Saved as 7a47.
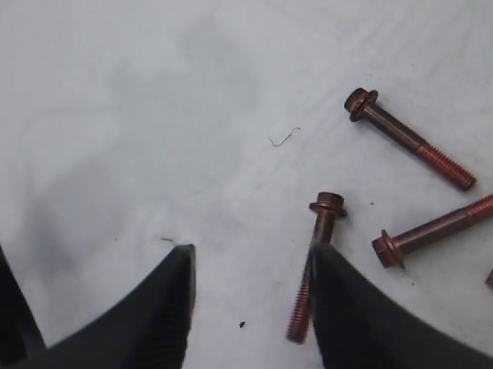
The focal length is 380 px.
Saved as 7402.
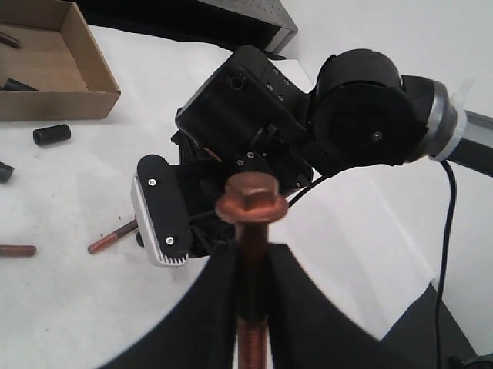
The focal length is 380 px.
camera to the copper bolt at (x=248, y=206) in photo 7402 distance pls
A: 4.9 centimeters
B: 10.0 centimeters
B
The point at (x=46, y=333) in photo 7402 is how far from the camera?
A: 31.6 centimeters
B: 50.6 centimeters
A
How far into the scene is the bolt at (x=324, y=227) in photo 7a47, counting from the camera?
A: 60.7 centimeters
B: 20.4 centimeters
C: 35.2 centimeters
B
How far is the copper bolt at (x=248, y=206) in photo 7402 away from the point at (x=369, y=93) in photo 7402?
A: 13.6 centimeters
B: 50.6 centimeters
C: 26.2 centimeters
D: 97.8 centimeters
A
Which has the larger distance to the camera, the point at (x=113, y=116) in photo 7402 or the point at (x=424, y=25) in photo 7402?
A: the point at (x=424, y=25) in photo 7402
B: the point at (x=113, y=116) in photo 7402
A
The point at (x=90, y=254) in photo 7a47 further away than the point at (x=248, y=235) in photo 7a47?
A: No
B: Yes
B
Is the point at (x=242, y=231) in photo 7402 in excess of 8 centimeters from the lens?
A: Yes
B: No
A
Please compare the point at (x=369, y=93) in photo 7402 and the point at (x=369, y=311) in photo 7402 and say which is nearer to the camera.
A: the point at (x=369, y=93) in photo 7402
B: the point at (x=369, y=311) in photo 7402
A
